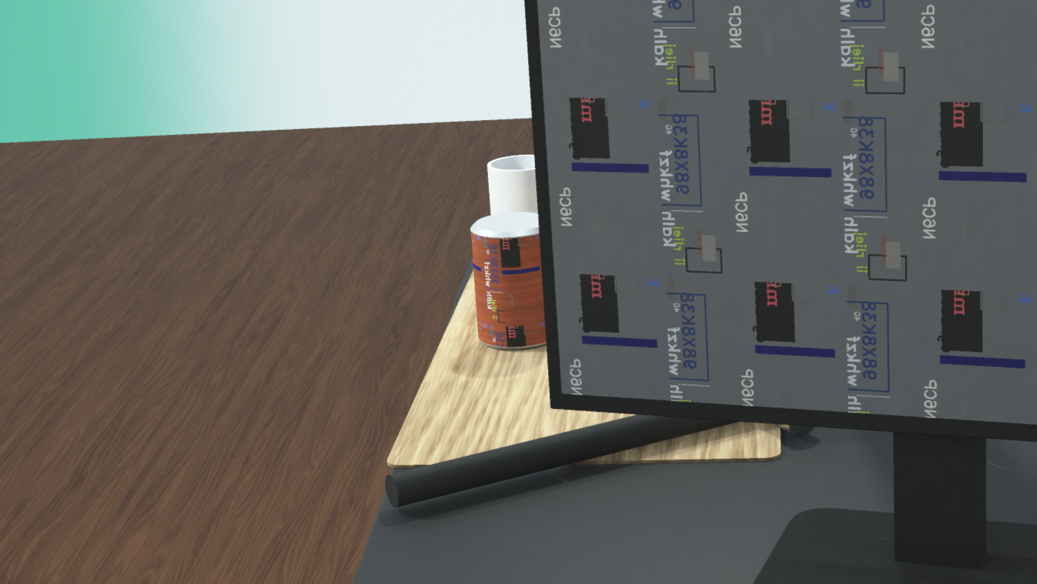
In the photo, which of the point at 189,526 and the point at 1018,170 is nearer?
the point at 1018,170

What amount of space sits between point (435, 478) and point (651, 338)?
0.780 feet

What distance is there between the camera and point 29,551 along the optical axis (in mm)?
3404

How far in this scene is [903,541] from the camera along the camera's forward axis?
1.323m

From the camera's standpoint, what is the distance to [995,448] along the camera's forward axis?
5.022 ft

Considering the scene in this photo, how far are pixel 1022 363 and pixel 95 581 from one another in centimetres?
228.6

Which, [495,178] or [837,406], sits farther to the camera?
[495,178]

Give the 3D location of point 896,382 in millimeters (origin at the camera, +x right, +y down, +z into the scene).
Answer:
(237, 57, 1282)

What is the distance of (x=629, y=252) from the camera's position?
51.96 inches

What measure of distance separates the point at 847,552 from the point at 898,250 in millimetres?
218

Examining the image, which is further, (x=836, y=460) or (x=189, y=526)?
(x=189, y=526)

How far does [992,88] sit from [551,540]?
44.5 cm

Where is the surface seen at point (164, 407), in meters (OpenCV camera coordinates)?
(-0.702, 0.230, 4.044)

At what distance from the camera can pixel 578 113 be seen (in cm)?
130.4

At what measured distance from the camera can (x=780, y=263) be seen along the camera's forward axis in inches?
50.61

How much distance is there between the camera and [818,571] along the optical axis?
4.336ft

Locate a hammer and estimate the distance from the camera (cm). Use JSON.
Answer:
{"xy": [544, 455], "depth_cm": 152.3}

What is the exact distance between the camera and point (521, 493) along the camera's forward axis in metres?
1.505
